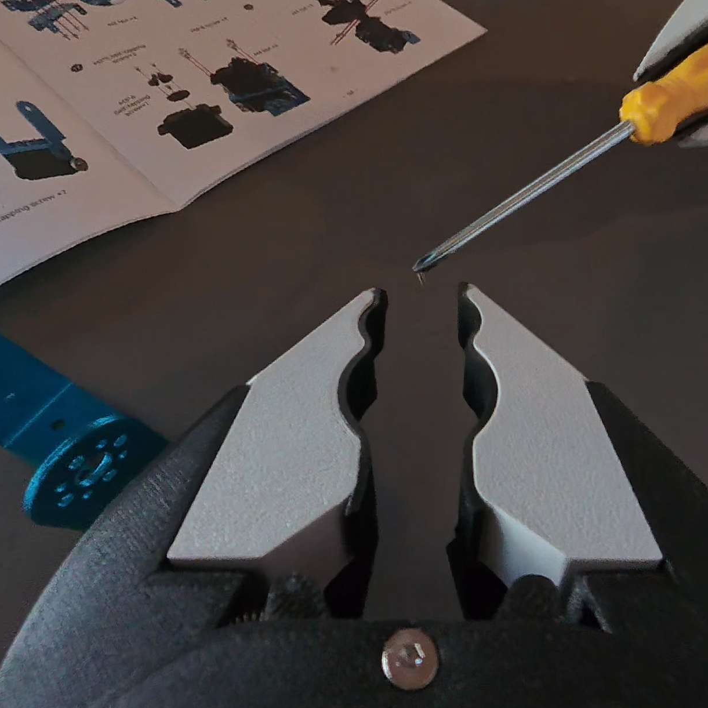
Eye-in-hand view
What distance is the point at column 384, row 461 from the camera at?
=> 0.161 m
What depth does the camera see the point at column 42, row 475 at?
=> 0.098 m
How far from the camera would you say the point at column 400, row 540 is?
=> 0.150 m
